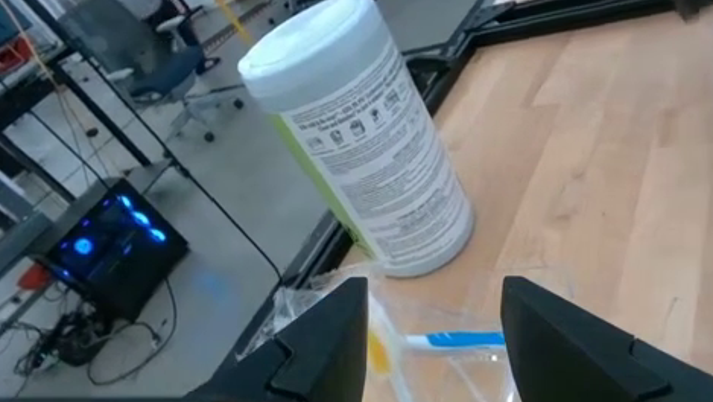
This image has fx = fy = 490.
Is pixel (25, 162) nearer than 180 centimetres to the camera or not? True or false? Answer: false
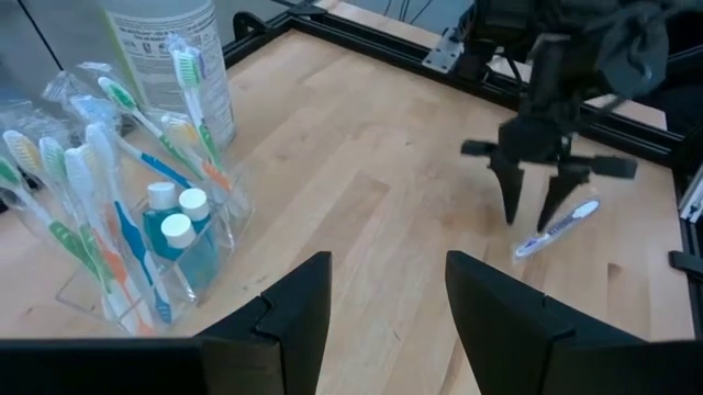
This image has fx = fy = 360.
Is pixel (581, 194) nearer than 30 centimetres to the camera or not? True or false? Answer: false
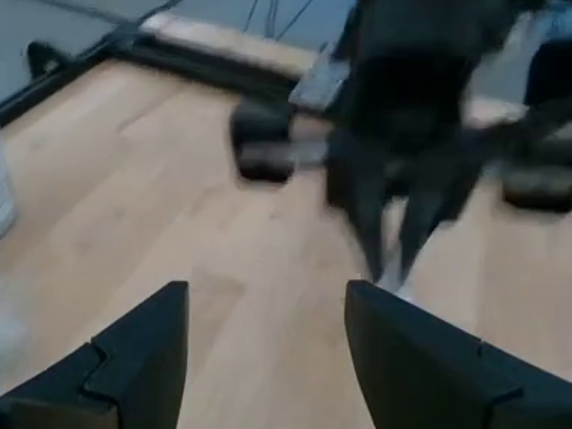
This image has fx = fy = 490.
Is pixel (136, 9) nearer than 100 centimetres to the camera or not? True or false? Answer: false
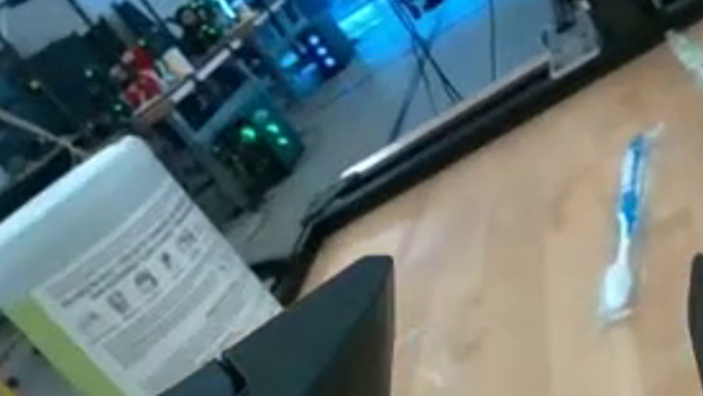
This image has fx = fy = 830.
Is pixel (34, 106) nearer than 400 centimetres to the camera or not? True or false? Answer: false
